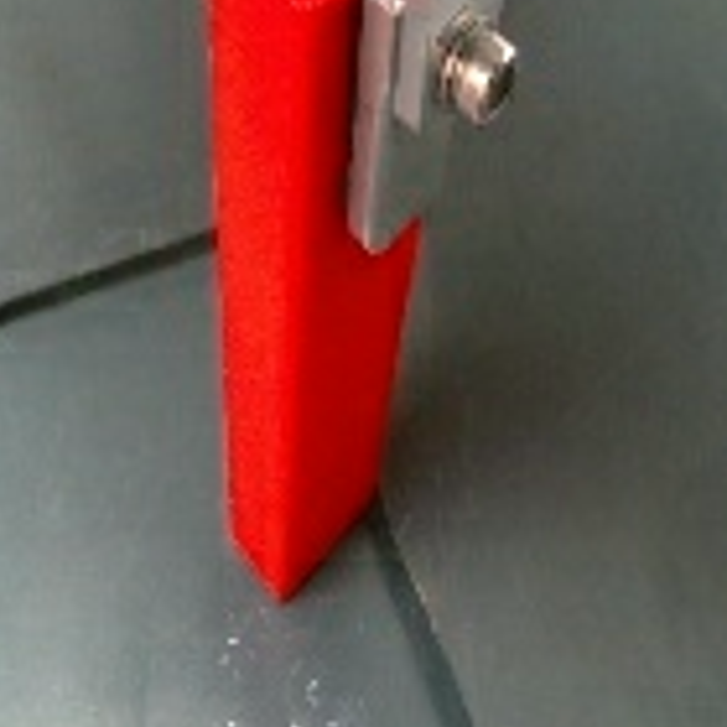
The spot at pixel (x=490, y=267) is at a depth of 234 millimetres.
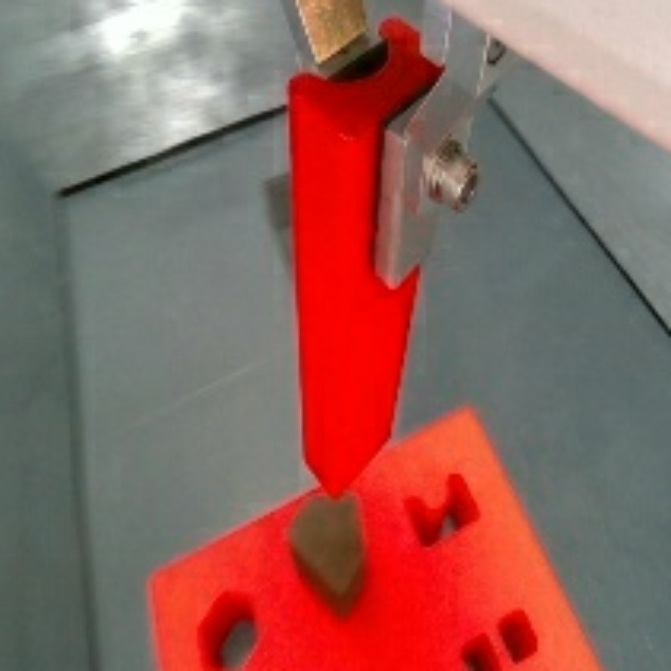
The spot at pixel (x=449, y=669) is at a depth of 279 millimetres.
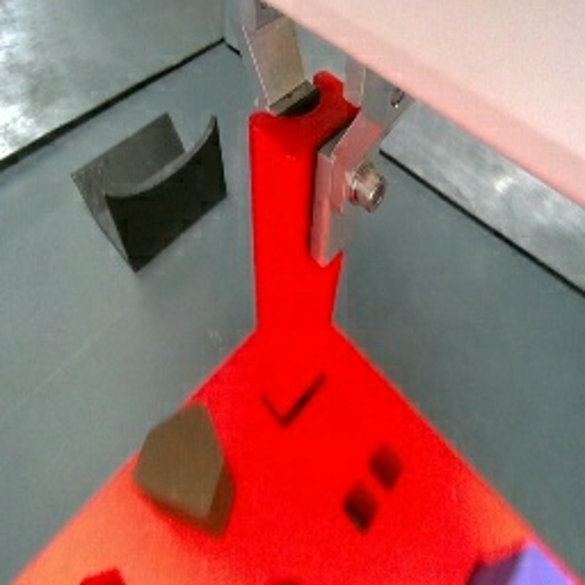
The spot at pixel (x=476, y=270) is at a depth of 348 millimetres.
